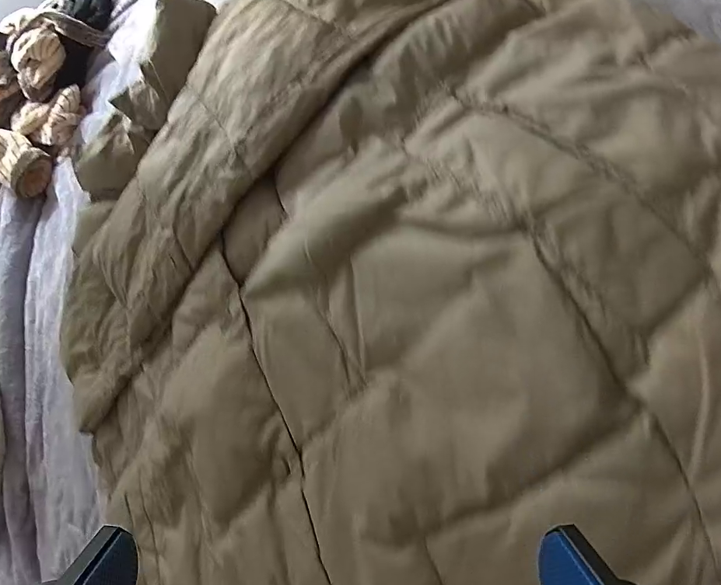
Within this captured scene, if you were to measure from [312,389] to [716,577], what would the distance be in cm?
19.9

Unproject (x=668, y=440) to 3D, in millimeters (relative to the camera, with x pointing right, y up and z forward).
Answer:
(103, -43, 129)

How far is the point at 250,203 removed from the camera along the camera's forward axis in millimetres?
310

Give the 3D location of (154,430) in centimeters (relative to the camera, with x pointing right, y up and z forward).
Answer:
(-16.3, -10.4, 34.1)

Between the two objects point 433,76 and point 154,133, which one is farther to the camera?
point 154,133

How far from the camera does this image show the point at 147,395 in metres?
0.371

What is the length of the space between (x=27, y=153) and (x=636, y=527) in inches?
41.98

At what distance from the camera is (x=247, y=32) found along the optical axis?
12.31 inches

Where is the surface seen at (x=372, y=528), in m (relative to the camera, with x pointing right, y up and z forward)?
(0.006, -0.099, 0.185)

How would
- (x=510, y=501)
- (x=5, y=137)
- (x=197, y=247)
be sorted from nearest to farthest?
(x=510, y=501), (x=197, y=247), (x=5, y=137)

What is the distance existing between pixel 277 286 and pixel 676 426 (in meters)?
0.208

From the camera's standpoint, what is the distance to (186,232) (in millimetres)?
332

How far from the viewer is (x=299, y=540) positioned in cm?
21.1

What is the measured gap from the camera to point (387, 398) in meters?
0.200

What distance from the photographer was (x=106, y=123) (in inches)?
18.74

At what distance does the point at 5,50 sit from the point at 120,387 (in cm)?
96.2

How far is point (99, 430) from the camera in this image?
1.389ft

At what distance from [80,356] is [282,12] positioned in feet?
1.297

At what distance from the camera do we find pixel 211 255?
0.332 m

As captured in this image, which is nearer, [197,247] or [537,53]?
[537,53]

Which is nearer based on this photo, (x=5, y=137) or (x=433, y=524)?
(x=433, y=524)

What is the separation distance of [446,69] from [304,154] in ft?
0.325

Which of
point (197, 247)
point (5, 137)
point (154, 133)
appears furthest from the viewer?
point (5, 137)
